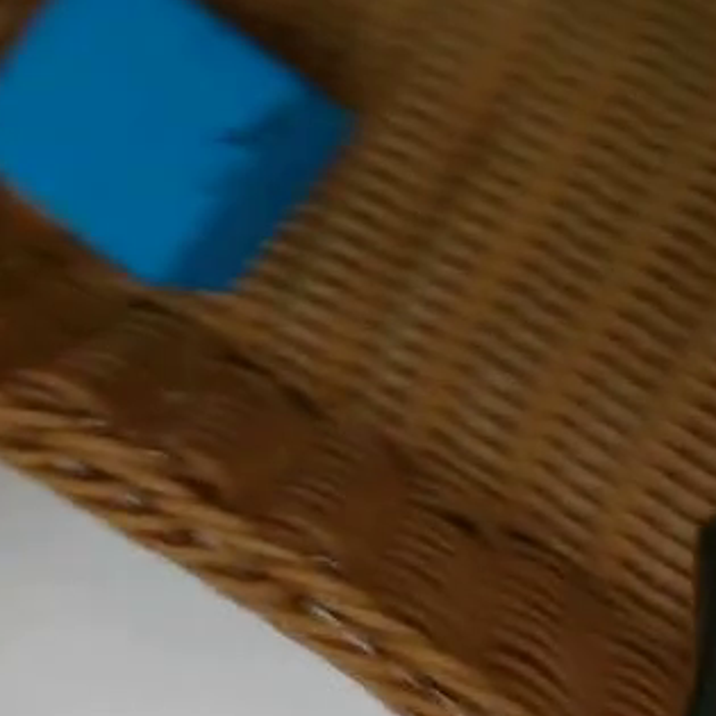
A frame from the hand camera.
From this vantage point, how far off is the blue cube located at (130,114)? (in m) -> 0.272 m.
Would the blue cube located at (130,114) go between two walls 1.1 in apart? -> No.
